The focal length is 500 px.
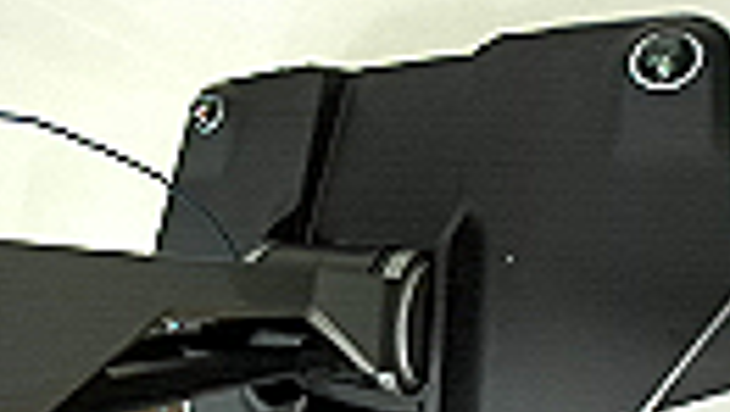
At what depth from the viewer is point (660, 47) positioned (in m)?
0.42

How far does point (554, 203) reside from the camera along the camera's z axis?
43.7 cm

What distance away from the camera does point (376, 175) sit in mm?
574

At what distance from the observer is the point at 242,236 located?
1.978 ft

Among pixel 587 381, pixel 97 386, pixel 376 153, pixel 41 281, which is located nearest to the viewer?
pixel 41 281

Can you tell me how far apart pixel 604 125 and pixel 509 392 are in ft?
0.81

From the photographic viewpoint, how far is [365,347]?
0.38 meters

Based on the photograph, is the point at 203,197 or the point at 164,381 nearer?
the point at 164,381

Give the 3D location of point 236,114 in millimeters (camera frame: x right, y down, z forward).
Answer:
(-166, -120, 663)

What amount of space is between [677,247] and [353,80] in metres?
0.41

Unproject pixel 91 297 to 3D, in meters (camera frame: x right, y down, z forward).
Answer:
(-0.116, 0.039, 0.218)

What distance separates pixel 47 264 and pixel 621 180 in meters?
0.41

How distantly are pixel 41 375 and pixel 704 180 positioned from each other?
45.0 centimetres

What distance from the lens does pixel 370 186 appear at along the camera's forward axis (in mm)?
573

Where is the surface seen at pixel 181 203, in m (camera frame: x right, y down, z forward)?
(-0.237, -0.004, 0.660)

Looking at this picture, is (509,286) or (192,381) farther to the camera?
(509,286)

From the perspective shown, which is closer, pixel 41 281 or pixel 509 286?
pixel 41 281

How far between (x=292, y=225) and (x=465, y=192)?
0.21 meters

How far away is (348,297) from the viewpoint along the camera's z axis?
374 millimetres

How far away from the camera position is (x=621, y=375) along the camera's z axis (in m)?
0.39

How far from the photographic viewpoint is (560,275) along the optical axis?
1.384ft

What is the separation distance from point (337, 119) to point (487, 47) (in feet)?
0.68

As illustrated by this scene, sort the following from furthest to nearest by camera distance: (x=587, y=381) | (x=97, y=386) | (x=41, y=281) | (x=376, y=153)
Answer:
(x=376, y=153) → (x=587, y=381) → (x=97, y=386) → (x=41, y=281)
